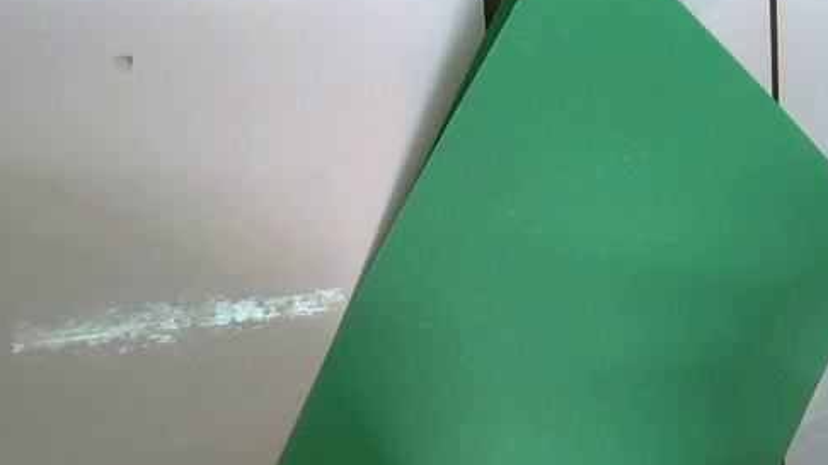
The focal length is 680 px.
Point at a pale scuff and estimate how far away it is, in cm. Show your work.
Location: (178, 321)
Endpoints: (10, 346), (344, 298)
Span in the image = sqrt((344 - 10)^2 + (346 - 298)^2) = 337 px
Real span ≈ 3.7 cm
Distance from the camera = focal length * real span / span in the image = 680 * 3.7 / 337 = 7.5 cm
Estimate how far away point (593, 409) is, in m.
0.12
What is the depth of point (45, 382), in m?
0.07
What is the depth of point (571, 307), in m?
0.11
